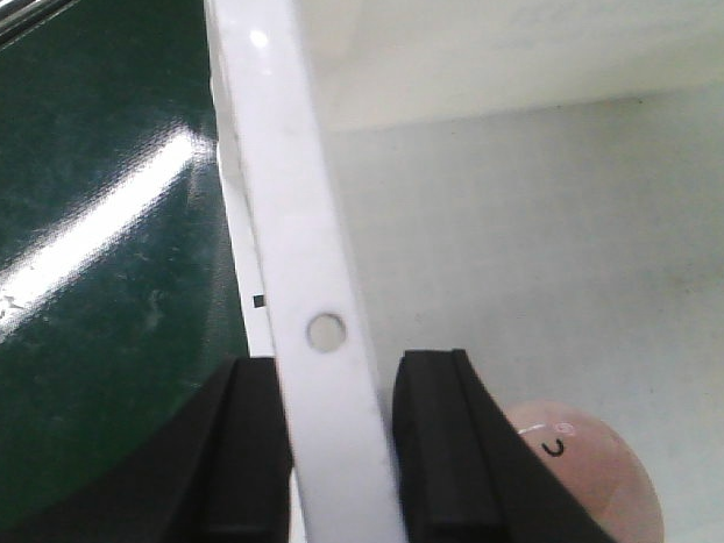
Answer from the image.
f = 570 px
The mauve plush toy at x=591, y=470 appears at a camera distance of 23.8 centimeters.
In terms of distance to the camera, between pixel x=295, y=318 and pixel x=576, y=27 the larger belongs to pixel x=576, y=27.
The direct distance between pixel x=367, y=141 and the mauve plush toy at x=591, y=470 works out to 21.1 centimeters.
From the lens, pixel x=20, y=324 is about 38.6 centimeters away.
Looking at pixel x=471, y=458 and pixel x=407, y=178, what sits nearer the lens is pixel x=471, y=458.
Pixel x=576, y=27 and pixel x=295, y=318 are 25.1 centimeters apart.
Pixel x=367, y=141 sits 34.6 centimeters from the camera.
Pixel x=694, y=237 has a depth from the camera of 36.9 centimeters.
